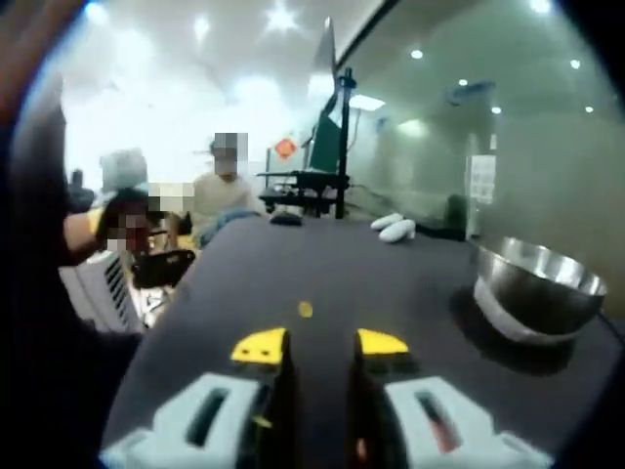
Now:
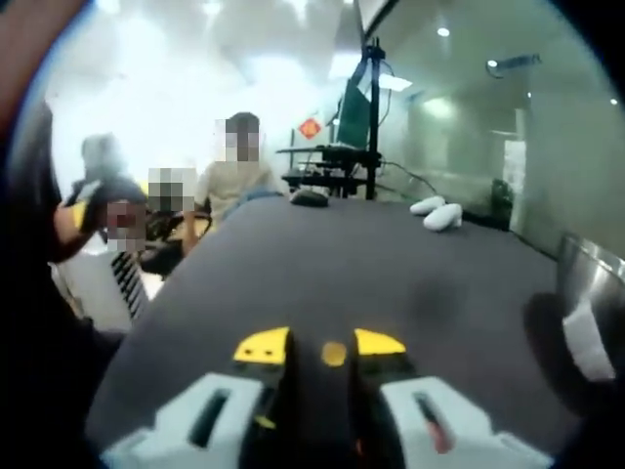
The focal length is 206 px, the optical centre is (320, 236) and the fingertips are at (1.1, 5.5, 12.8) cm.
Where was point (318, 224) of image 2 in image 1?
[296, 240]
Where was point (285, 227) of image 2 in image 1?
[267, 242]
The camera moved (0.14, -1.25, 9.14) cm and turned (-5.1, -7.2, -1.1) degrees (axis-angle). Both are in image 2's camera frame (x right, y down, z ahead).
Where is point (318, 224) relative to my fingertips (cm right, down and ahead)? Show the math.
In image 1: (296, 240)
Lens distortion: small
Corrected for the turn = (296, 240) rotated by (5.1, 7.2, 1.1) degrees = (322, 221)
Disparity in x = 322 − 318 = 4 px, too small to triangulate
Estimated depth ≈ 37.1 cm
Right of the camera = (x − centre x) × depth / focal length = (318 − 320) × 37.1 / 206 = -0.4 cm
Down from the camera = (y − centre y) × depth / focal length = (224 − 236) × 37.1 / 206 = -2.2 cm
Offset = (right, down, depth) − fingertips = (-0.4, -2.2, 37.1) − (1.1, 5.5, 12.8) = (-1.5, -7.7, 24.3) cm
If I closed now, would that point be between the fingertips? no
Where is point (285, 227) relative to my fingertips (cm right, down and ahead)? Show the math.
In image 1: (267, 242)
Lens distortion: small
Corrected for the turn = (267, 242) rotated by (5.1, 7.2, 1.1) degrees = (294, 223)
Disparity in x = 294 − 285 = 9 px, too small to triangulate
Estimated depth ≈ 34.9 cm
Right of the camera ≈ -6.0 cm
Down from the camera ≈ -1.7 cm
Offset = (right, down, depth) − fingertips = (-6.0, -1.7, 34.9) − (1.1, 5.5, 12.8) = (-7.1, -7.2, 22.1) cm
If I closed now, would that point be between the fingertips? no
